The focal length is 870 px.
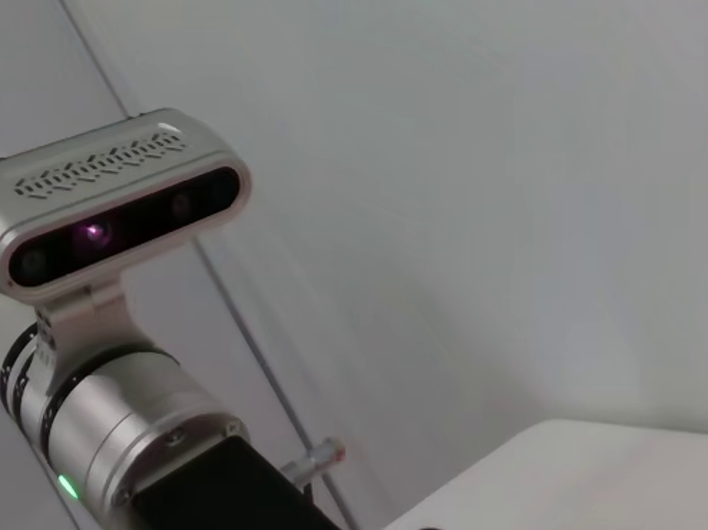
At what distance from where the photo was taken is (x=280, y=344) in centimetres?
119.8

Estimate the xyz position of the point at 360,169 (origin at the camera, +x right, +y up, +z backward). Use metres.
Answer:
(0.006, 0.092, -0.837)

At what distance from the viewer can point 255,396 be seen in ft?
3.956

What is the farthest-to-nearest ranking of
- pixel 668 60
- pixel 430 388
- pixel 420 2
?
pixel 430 388, pixel 420 2, pixel 668 60

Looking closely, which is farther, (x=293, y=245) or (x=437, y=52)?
(x=293, y=245)

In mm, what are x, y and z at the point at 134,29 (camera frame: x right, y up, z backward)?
(-274, 294, -1077)

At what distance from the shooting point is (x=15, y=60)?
113.8cm

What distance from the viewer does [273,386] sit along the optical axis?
1.217 meters

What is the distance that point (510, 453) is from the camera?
0.734 metres

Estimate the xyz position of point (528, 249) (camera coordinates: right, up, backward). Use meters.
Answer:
(0.138, 0.012, -0.693)

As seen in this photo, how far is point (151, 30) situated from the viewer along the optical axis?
3.415 feet

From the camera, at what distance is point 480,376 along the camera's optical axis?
0.849 m

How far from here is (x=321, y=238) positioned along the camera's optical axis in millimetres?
977

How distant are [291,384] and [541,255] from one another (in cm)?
61.1

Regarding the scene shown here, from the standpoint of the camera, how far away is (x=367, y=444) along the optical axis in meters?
1.148

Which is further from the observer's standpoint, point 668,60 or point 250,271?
point 250,271

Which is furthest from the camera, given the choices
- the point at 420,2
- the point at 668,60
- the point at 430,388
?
the point at 430,388

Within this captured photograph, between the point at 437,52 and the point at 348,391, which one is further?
the point at 348,391

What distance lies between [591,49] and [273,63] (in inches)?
15.77

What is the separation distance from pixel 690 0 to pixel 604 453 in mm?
332

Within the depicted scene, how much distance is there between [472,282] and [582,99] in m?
0.251

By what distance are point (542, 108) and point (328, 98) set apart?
270 millimetres

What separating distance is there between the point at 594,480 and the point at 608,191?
0.201m
